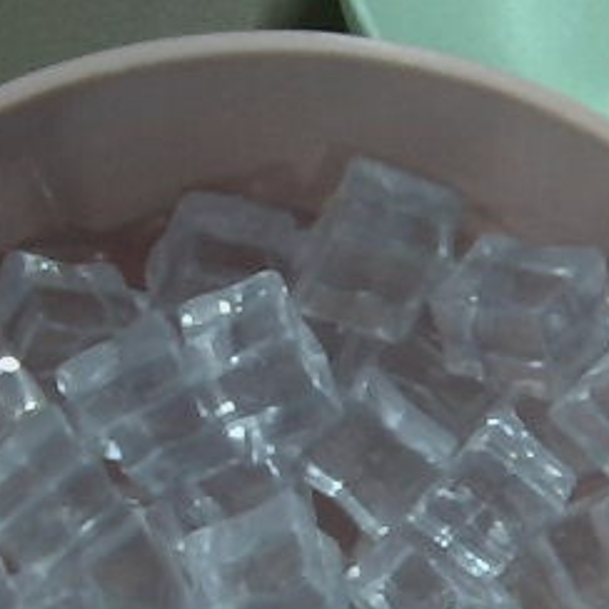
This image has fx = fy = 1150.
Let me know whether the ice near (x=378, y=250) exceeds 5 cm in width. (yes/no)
no
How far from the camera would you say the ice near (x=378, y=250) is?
20.4 cm
